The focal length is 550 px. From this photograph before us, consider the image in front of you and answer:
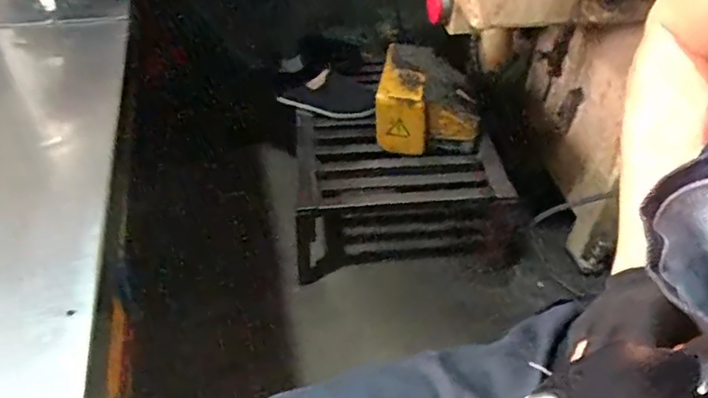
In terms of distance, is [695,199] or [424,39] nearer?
[695,199]

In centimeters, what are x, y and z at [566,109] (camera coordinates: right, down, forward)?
(47.7, -20.1, 124.5)

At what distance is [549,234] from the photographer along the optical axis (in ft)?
4.466

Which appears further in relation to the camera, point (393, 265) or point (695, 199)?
point (393, 265)

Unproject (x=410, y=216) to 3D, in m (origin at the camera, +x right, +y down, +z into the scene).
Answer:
(0.138, 0.043, 1.365)

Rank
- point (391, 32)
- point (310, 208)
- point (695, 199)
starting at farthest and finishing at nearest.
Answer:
point (391, 32) > point (310, 208) > point (695, 199)

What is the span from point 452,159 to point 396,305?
1.289 ft

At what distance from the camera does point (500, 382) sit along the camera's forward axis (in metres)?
0.399

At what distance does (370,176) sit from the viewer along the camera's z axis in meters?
1.193

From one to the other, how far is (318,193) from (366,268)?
288 mm

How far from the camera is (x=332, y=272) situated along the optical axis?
131.7 cm

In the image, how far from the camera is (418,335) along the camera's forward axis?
1372 mm

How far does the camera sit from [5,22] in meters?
0.683

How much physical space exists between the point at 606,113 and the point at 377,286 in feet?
2.092

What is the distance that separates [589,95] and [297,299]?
79.0 cm

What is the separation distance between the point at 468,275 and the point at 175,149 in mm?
751

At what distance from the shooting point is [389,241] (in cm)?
136.2

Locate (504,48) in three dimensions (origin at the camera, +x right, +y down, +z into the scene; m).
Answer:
(0.358, -0.358, 1.319)

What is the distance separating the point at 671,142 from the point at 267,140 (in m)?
1.012

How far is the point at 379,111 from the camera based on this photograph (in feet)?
3.848

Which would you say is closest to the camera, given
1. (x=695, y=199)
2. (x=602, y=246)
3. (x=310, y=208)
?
(x=695, y=199)

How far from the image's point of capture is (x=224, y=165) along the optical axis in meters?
1.271

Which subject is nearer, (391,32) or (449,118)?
(449,118)
